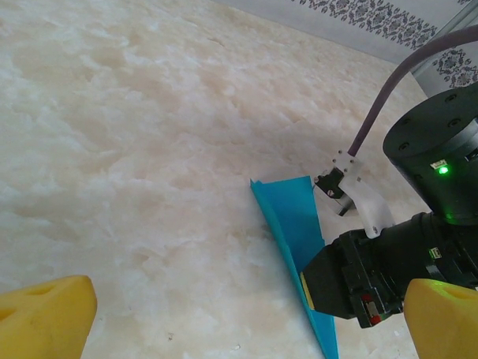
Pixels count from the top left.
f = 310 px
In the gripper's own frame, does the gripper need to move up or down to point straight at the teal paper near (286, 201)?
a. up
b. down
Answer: b
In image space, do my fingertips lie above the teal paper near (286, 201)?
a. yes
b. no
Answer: b
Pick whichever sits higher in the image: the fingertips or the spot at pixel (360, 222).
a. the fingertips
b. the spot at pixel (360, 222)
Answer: b
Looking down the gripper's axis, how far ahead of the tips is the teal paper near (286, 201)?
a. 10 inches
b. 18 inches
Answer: a
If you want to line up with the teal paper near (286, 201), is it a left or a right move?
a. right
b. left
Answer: a
